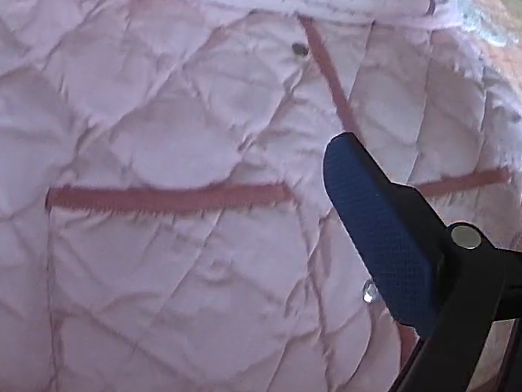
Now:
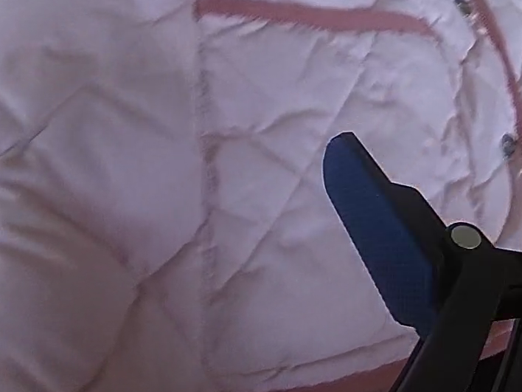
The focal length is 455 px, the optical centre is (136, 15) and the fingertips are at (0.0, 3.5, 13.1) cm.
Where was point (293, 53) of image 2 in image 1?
[133, 242]
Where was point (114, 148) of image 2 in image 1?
out of view
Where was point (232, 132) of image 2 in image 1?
[75, 309]
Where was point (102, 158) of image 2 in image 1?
out of view
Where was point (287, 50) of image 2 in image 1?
[127, 240]
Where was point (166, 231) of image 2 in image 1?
[22, 384]
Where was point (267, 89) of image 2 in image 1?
[106, 277]
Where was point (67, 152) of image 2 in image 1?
out of view
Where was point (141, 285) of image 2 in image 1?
out of view
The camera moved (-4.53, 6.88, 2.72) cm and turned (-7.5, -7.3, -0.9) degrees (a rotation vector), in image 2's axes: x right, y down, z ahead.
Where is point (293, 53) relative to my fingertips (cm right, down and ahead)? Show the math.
In image 1: (133, 242)
Lens distortion: too large to triangulate
Estimated depth ≈ 19.4 cm
Right of the camera ≈ 7.0 cm
Down from the camera ≈ 1.7 cm
Offset = (right, down, depth) - fingertips = (7.0, 1.7, 19.4) - (0.0, 3.5, 13.1) = (7.0, -1.8, 6.3) cm
Would the fingertips close on that exact spot? no
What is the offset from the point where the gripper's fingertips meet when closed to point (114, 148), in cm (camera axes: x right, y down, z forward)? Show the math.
In image 1: out of view, so can't triangulate
Estimated depth ≈ 16.0 cm
Right of the camera = (x - centre x) · depth / focal length = (114 - 136) · 16.0 / 455 = -0.8 cm
Down from the camera = (y - centre y) · depth / focal length = (148 - 15) · 16.0 / 455 = 4.7 cm
Offset = (right, down, depth) - fingertips = (-0.8, 4.7, 16.0) - (0.0, 3.5, 13.1) = (-0.8, 1.2, 2.9) cm
Would the fingertips close on that exact spot? no
